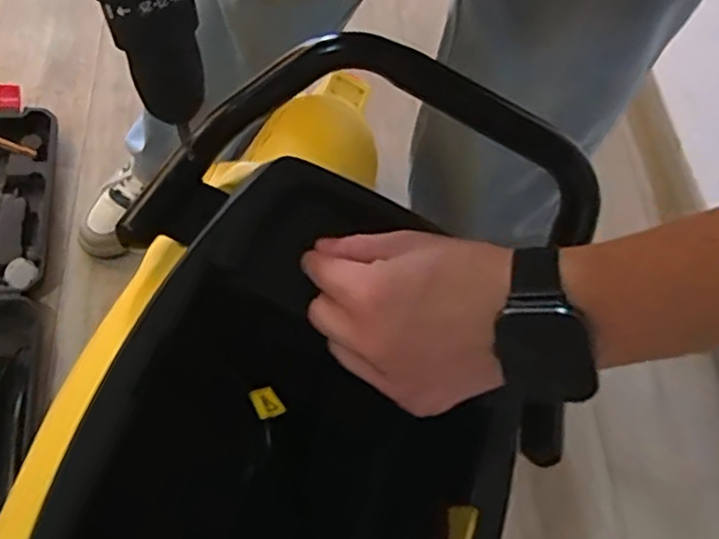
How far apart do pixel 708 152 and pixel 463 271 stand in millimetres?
812

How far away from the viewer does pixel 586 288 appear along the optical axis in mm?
349

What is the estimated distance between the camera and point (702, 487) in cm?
111.3

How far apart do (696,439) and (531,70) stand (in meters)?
0.712

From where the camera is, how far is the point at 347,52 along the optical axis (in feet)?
1.316

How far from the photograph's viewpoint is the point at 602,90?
63.2 cm

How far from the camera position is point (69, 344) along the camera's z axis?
3.286ft

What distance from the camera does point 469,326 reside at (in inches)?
13.71

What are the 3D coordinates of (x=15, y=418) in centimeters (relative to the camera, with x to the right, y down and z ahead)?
(-45.4, 19.4, 87.1)

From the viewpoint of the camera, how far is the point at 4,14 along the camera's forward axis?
113.7cm

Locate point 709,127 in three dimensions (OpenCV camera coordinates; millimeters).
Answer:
(469, -210, 1035)

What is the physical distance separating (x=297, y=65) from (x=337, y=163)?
379 mm

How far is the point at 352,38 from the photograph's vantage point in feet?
1.319

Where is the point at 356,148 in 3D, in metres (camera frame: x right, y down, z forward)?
(-0.008, -0.144, 0.787)

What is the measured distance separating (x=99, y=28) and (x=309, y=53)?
0.921 meters

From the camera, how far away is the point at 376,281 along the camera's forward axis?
13.80 inches
